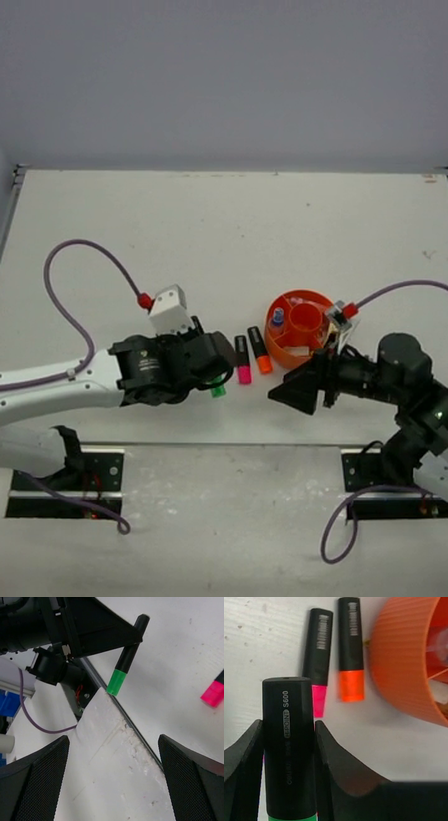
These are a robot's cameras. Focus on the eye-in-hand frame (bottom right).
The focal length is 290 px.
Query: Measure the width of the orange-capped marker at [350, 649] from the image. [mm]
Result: 25 mm.
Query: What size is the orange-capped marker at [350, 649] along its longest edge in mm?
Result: 104 mm.
